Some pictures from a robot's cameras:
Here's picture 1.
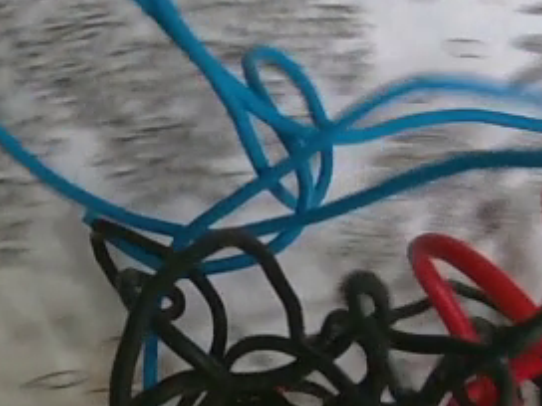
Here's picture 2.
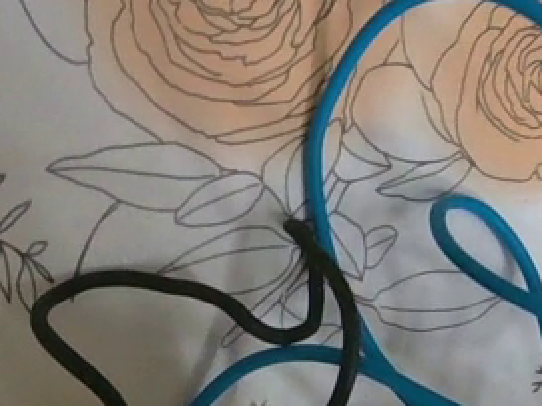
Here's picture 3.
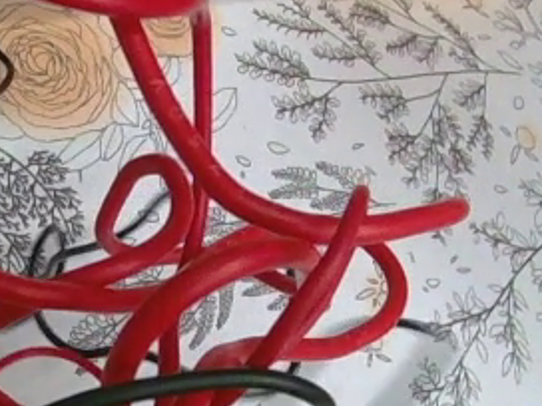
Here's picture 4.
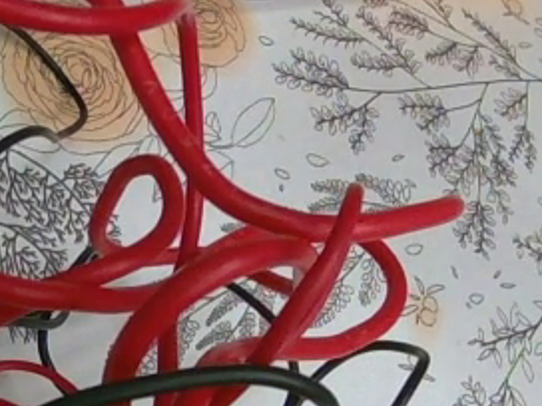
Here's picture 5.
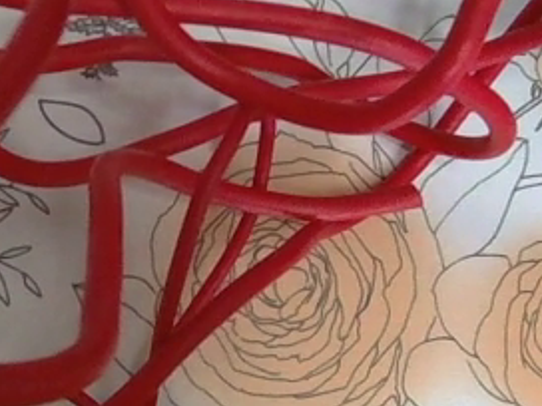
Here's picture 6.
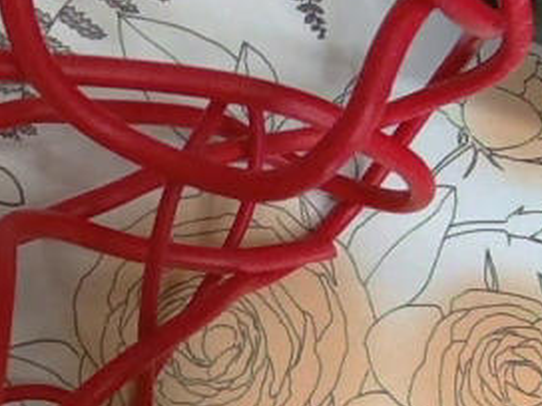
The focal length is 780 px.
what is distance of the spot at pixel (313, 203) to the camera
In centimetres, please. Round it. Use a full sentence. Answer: From where the picture was taken, the spot at pixel (313, 203) is about 11cm away.
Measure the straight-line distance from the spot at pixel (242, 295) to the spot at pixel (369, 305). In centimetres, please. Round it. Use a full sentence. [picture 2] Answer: The estimated distance from the spot at pixel (369, 305) to the spot at pixel (242, 295) is 2cm.
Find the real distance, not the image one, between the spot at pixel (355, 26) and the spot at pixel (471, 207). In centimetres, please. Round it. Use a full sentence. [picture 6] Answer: The segment joining the spot at pixel (355, 26) and the spot at pixel (471, 207) has a length of 3cm.
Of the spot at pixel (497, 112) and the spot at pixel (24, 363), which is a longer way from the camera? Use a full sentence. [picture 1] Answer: Measured from the camera, the farther of the spot at pixel (497, 112) and the spot at pixel (24, 363) is the spot at pixel (497, 112).
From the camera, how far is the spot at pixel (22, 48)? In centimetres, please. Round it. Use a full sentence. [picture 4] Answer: From where the picture was taken, the spot at pixel (22, 48) is about 18cm away.
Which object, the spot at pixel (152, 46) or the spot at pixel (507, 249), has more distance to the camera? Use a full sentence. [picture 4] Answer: Between the spot at pixel (152, 46) and the spot at pixel (507, 249), the greater distance from the camera belongs to the spot at pixel (507, 249).
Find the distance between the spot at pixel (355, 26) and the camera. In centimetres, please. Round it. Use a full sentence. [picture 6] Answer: Looking through the camera, the spot at pixel (355, 26) is about 11cm away.
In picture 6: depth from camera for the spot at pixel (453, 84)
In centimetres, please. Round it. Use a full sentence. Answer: The spot at pixel (453, 84) has a depth from the camera of 10cm.
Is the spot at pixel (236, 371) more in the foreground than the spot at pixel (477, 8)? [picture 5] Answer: Nope.
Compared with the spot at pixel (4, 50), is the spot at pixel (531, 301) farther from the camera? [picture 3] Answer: Yep.
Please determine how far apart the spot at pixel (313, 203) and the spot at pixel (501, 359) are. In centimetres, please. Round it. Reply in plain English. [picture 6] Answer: Straight-line distance, the spot at pixel (313, 203) to the spot at pixel (501, 359): 3cm.
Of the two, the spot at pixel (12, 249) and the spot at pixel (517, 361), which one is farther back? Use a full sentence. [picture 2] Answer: When the spot at pixel (12, 249) and the spot at pixel (517, 361) are compared by camera distance, the farther is the spot at pixel (517, 361).
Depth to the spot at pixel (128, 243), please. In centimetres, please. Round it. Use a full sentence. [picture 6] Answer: The spot at pixel (128, 243) is at a depth of 9cm.
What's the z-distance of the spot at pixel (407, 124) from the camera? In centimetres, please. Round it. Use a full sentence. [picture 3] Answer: The spot at pixel (407, 124) sits 25cm from the camera.
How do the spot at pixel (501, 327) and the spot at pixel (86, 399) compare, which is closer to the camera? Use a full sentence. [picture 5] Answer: The spot at pixel (501, 327) and the spot at pixel (86, 399) differ in depth, and the closer of them is the spot at pixel (86, 399).
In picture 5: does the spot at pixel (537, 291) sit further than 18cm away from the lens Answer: Nope.
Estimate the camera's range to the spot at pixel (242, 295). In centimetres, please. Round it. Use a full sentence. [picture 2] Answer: The scene depth at the spot at pixel (242, 295) is 9cm.
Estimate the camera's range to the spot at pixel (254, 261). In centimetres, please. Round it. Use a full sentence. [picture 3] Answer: From the lens, the spot at pixel (254, 261) is about 8cm away.
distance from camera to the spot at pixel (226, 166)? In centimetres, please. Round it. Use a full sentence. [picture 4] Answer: Seen from the camera, the spot at pixel (226, 166) lies at a depth of 20cm.
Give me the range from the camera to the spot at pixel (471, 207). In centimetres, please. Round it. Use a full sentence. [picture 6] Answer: Seen from the camera, the spot at pixel (471, 207) lies at a depth of 12cm.
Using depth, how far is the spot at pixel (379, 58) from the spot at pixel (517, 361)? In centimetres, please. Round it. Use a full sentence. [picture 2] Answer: Going straight from the spot at pixel (379, 58) to the spot at pixel (517, 361) covers 5cm.
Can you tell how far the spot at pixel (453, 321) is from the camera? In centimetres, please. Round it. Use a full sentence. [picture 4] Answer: The spot at pixel (453, 321) has a depth from the camera of 22cm.
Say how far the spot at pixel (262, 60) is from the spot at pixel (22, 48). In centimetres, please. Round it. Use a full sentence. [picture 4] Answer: A straight line from the spot at pixel (262, 60) to the spot at pixel (22, 48) would be 7cm long.
